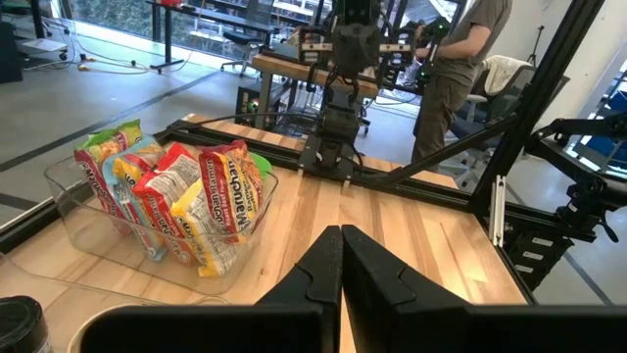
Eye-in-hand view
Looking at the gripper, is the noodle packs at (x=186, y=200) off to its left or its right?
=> Left.
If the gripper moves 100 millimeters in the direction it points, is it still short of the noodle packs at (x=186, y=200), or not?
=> Yes.
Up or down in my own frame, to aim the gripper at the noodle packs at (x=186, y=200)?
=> Down.
